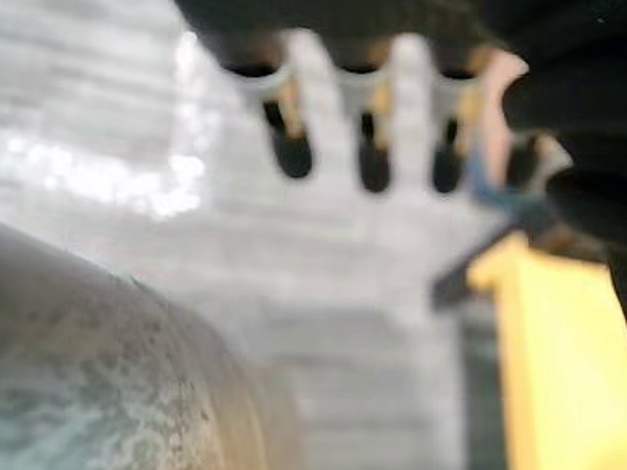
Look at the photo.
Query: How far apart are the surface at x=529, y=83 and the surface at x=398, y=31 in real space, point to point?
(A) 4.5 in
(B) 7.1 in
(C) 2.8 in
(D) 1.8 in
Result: D
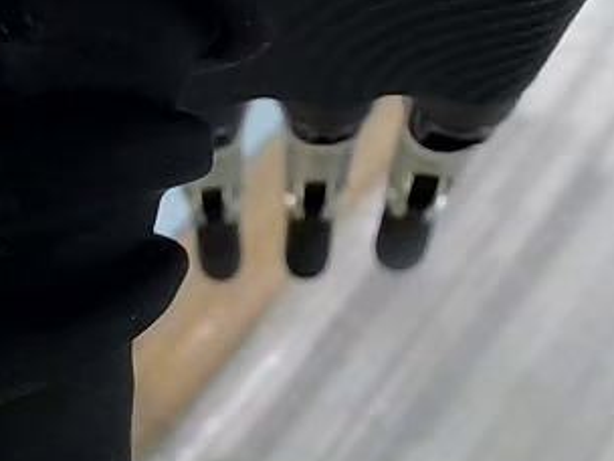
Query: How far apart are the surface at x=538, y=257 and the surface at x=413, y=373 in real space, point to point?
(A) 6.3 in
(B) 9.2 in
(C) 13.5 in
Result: A
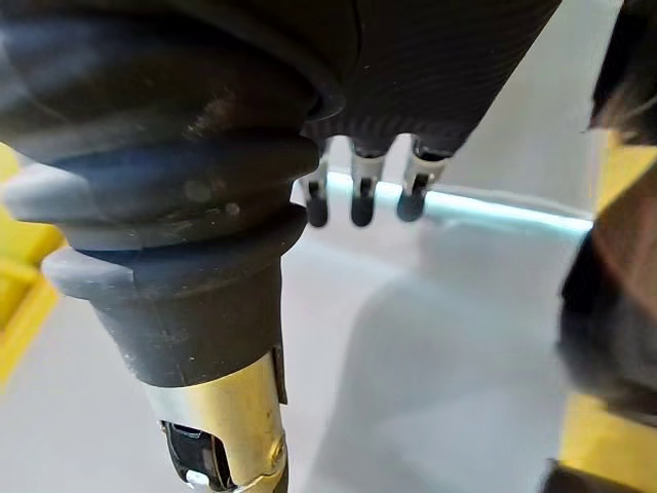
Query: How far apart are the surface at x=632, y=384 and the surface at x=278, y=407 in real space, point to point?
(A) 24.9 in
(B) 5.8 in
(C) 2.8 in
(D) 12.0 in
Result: B
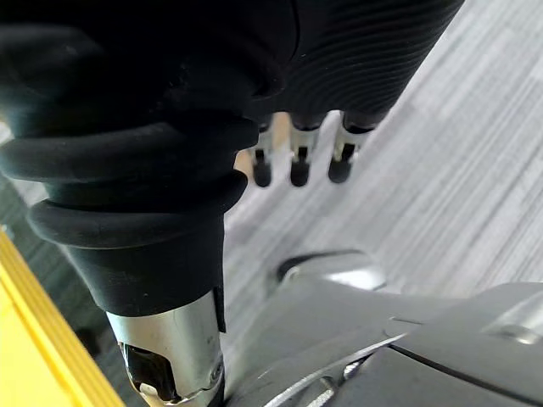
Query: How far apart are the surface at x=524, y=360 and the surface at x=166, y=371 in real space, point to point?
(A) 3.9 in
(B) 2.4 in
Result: A
